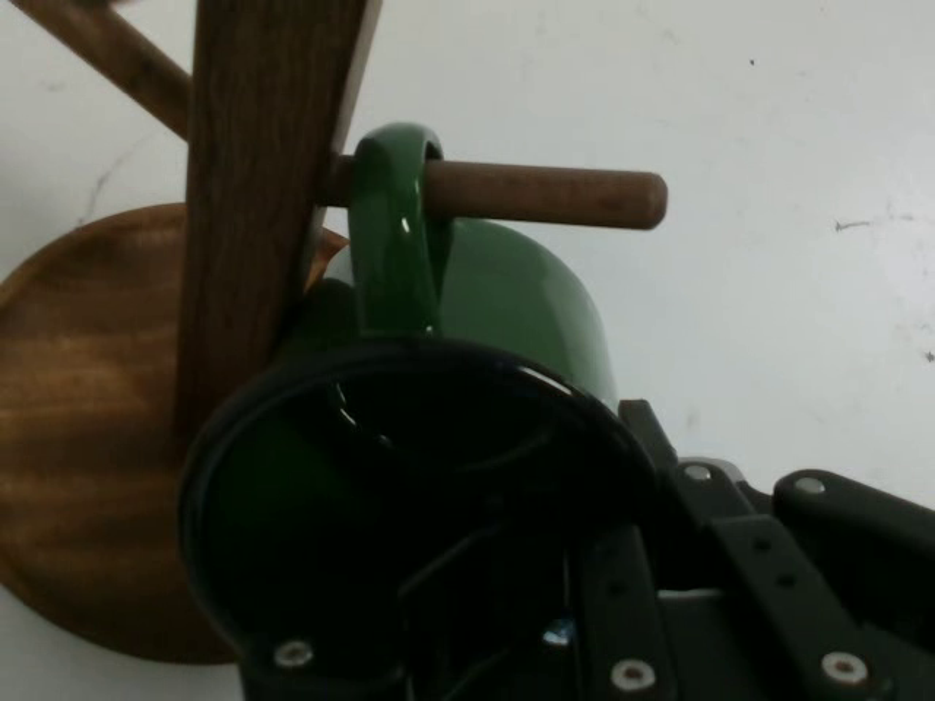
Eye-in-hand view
<question>Quick question, how long is the low peg?
A: 13 millimetres
B: 23 millimetres
C: 40 millimetres
D: 7 millimetres</question>
<answer>C: 40 millimetres</answer>
<question>Looking at this photo, what's the depth of the post?
A: 226 millimetres
B: 134 millimetres</question>
<answer>B: 134 millimetres</answer>
